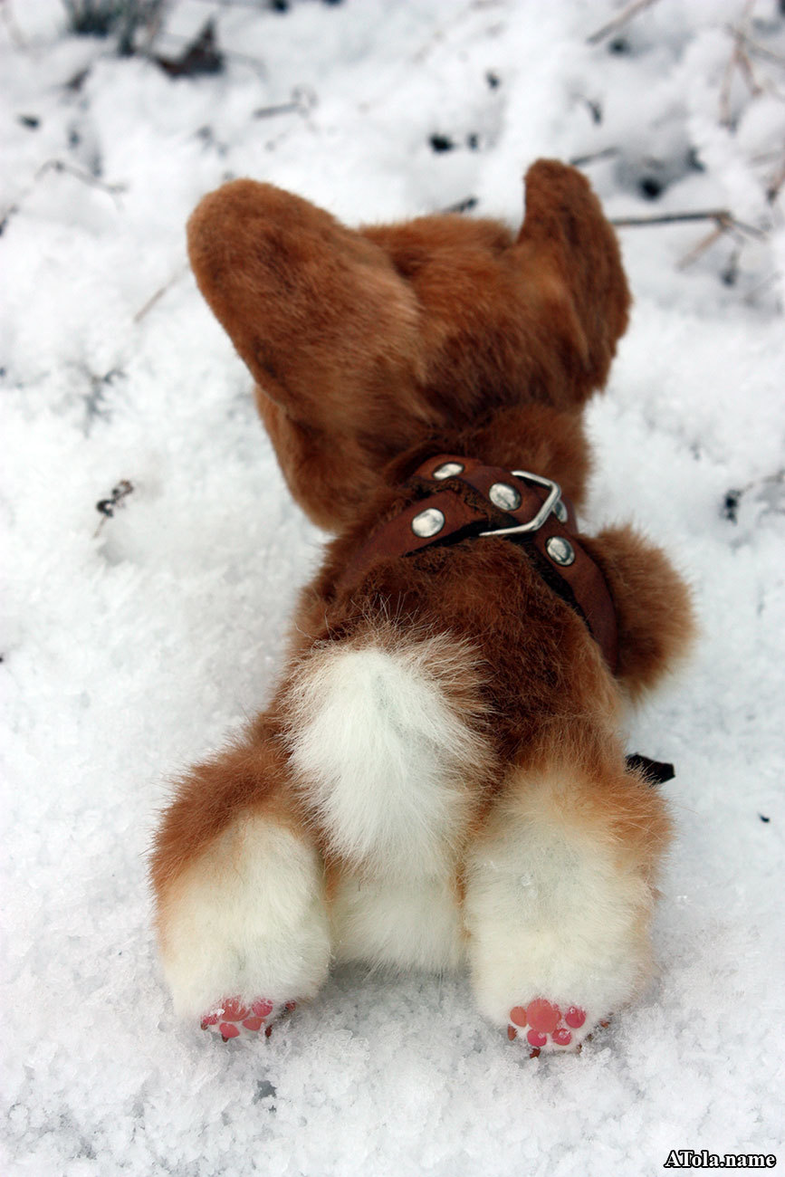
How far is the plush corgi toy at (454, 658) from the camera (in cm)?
43.2
